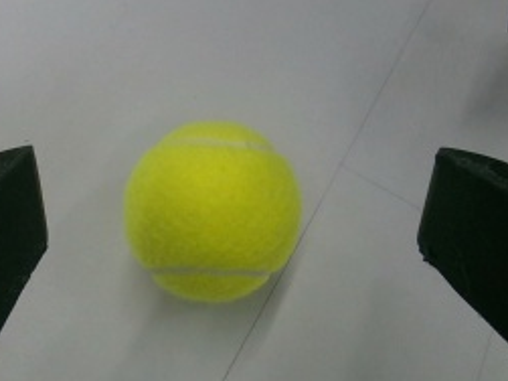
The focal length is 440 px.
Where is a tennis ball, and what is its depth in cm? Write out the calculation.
Position in the image: (211, 197)
Edges: (147, 269), (276, 154)
Size in the image = √((276 − 147)² + (269 − 154)²) = 173 px
Physical size ≈ 5.9 cm
Distance from the camera = focal length × physical size ÷ size in the image = 440 × 5.9 ÷ 173 = 15.0 cm
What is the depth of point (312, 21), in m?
0.27
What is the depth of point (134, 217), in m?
0.15
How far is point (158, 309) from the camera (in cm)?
18.3
